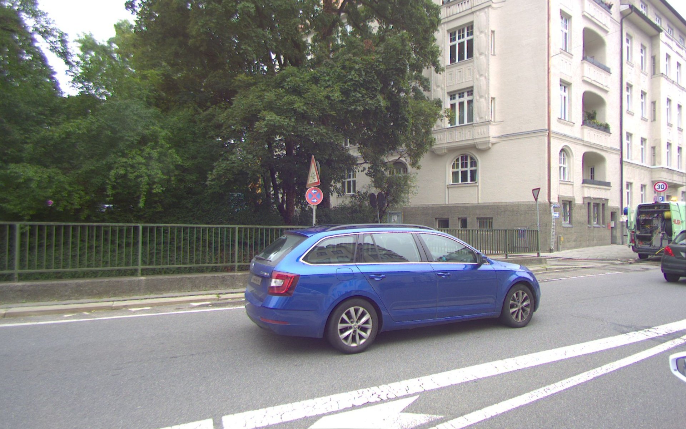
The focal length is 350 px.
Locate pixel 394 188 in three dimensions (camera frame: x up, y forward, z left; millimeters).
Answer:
(1258, 16143, -2245)

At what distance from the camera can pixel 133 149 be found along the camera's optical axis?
10752mm

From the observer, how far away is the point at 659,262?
9396mm

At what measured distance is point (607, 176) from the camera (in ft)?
80.8

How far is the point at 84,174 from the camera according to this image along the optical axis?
11.0m

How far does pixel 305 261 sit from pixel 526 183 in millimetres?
20026

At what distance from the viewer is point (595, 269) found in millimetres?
11360

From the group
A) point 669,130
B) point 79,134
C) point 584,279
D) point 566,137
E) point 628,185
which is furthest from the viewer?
point 669,130

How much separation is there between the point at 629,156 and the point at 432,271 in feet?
101

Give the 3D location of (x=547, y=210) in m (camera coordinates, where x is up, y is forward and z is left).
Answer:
(0.40, 20.04, -11.51)

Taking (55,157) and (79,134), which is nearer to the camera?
(79,134)

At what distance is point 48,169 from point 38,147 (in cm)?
71

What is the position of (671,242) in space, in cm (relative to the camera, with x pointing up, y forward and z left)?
(-64, 921, -855)

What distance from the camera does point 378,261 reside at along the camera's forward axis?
435 centimetres

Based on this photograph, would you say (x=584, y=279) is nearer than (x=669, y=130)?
Yes

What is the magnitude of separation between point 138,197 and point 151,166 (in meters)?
0.95

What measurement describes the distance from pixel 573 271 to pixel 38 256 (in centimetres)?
1668

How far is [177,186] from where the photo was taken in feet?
41.4

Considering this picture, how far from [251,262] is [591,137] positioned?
26207mm

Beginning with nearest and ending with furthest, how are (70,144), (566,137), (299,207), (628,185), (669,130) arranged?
(70,144) < (299,207) < (566,137) < (628,185) < (669,130)

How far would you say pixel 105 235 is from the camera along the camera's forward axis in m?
11.7

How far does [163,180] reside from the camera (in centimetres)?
1266

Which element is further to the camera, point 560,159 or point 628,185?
point 628,185
